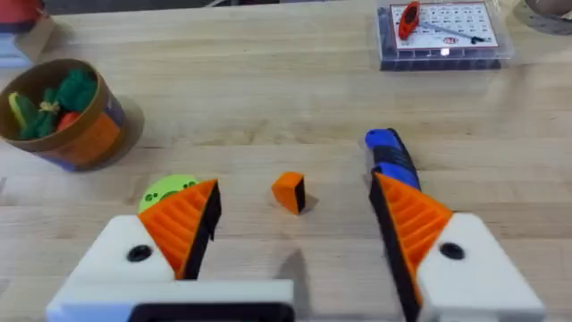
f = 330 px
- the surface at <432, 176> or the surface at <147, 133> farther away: The surface at <147, 133>.
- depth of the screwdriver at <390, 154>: 41.4 cm.
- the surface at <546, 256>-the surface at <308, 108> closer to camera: The surface at <546, 256>.
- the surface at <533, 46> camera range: 52.7 cm.
